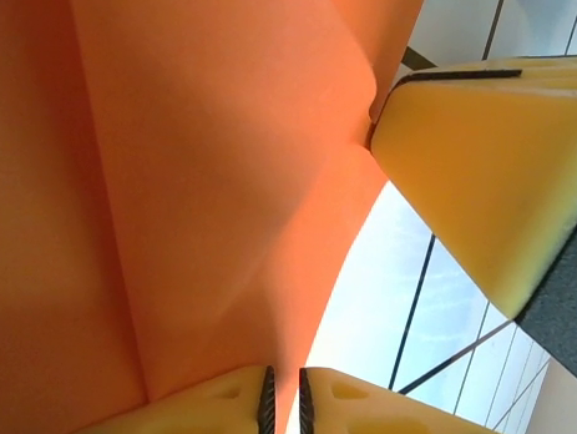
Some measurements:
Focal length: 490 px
<question>How far into the scene is the spot at pixel column 489, row 256, counting from the camera (cm)? Leave out the unit.</question>
<answer>7.6</answer>
<question>camera to the spot at pixel column 111, row 6 distance pls
(Unit: cm) Leave out the unit.</question>
<answer>5.3</answer>
<question>What depth would a depth sensor at the camera report for the spot at pixel column 294, row 410 (cm)? Leave out the unit.</question>
<answer>11.6</answer>
<question>How far is the spot at pixel column 335, row 183 from where the picture was taken (cm)? Leave out the unit.</question>
<answer>9.6</answer>
<question>Measure how far the spot at pixel column 489, row 256 and the spot at pixel column 335, row 183 are from each other. (Unit: cm) Leave out the unit.</question>
<answer>3.2</answer>
<question>Can you tell me whether the spot at pixel column 284, row 220 or the spot at pixel column 185, row 36 is closer to the camera?</question>
<answer>spot at pixel column 185, row 36</answer>
